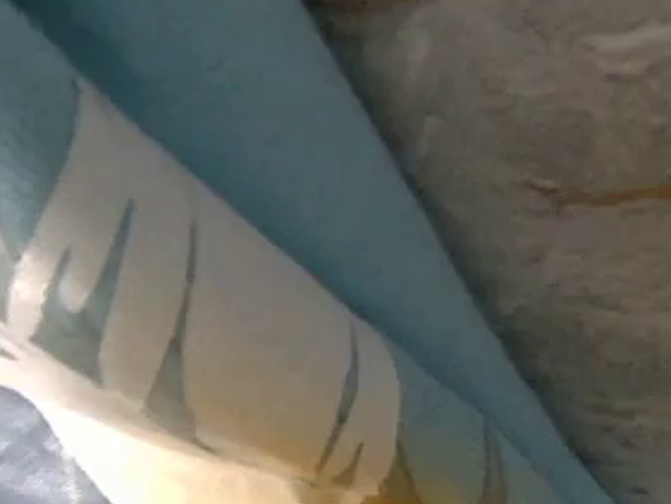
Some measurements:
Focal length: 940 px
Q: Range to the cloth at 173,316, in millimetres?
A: The cloth at 173,316 sits about 62 mm away.
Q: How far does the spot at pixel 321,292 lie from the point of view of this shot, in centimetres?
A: Maybe 6.8 cm.
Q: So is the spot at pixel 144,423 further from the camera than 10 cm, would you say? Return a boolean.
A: False
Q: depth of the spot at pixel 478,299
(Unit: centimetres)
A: The depth is 7.7 cm.
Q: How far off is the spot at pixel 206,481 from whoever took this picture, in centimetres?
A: It's 8.6 cm away.
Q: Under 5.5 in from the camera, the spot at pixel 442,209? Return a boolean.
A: True
